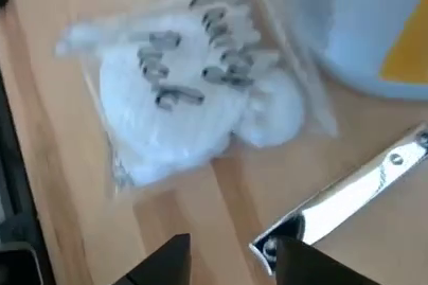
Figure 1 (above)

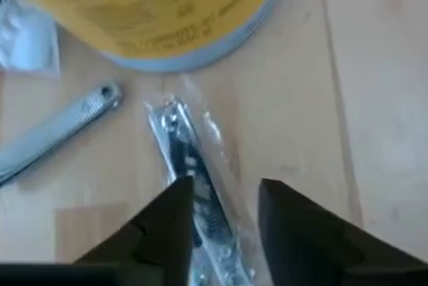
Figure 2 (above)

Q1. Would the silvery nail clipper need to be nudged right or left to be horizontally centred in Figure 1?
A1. left

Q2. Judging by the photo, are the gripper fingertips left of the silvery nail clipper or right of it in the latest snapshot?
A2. right

